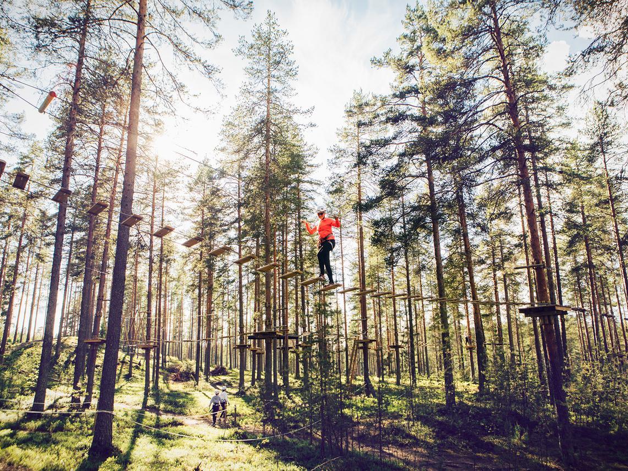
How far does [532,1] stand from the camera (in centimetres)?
1105

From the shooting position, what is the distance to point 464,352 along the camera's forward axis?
4681cm

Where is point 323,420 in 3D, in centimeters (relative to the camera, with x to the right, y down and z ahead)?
(30, 582, 1073)

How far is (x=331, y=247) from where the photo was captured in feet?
36.1

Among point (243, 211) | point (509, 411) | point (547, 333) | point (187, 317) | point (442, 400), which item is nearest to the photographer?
point (547, 333)

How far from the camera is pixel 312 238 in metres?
23.0

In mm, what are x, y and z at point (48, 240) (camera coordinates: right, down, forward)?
(-21349, 393, 27693)

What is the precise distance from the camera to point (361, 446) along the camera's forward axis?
40.3 feet

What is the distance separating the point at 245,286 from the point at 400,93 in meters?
15.3

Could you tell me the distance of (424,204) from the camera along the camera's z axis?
49.4ft

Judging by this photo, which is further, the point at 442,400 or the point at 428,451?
the point at 442,400

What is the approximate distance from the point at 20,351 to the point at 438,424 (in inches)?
1126

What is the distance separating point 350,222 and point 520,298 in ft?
69.9

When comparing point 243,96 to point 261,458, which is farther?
point 243,96

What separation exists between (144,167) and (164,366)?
22.7 metres

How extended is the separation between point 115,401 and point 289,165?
15.1 meters

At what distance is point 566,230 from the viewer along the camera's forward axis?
1910 centimetres

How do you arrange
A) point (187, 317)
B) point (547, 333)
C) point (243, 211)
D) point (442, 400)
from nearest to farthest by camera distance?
point (547, 333)
point (442, 400)
point (243, 211)
point (187, 317)

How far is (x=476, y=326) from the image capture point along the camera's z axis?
15889 mm

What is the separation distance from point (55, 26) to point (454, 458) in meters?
17.5

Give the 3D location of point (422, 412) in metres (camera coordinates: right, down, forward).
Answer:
(4.95, 8.08, 15.50)

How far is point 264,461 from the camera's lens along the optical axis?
34.2 ft

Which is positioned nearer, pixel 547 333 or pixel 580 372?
pixel 547 333
